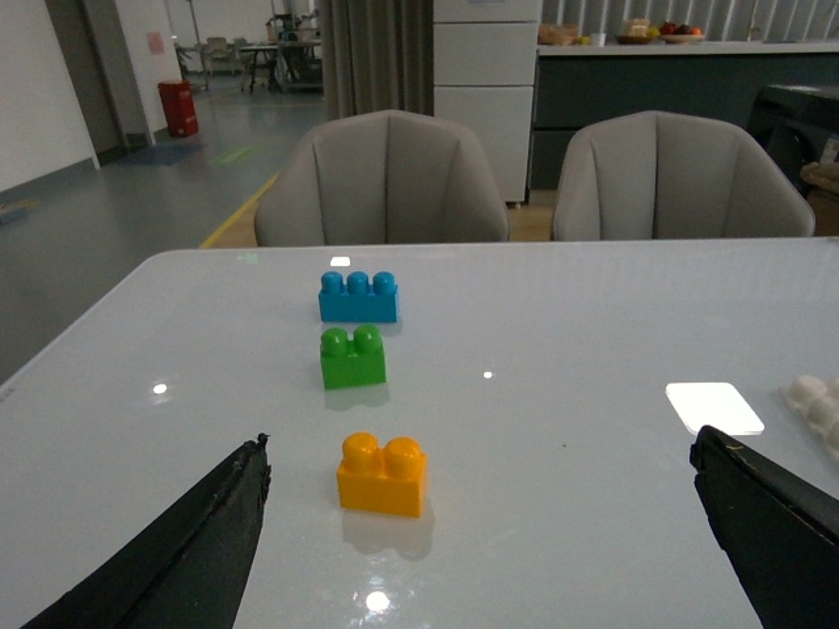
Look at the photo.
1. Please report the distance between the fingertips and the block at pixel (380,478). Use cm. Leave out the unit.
29.8
